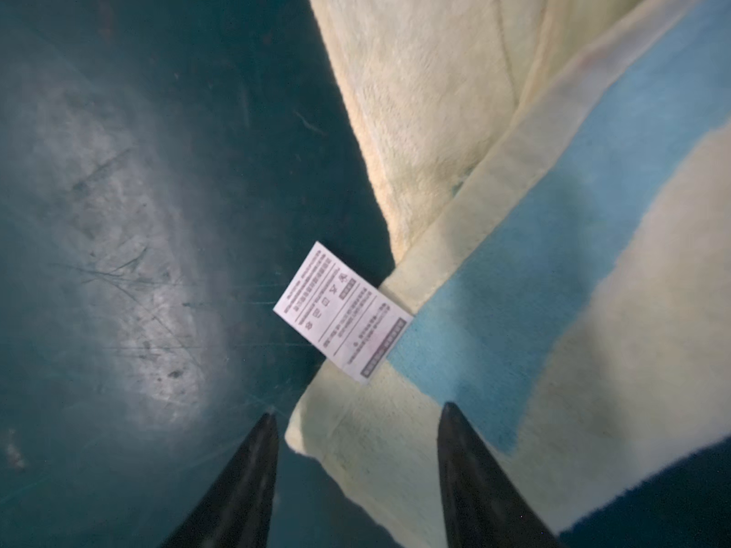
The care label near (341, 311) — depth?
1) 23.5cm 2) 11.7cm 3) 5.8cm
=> 2) 11.7cm
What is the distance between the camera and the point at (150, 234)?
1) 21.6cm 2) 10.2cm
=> 2) 10.2cm
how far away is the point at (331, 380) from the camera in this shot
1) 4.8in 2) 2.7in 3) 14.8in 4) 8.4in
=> 1) 4.8in
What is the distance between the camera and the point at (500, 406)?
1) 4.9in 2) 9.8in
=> 1) 4.9in
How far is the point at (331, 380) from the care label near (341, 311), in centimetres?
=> 2.6cm
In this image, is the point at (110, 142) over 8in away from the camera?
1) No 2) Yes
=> 1) No
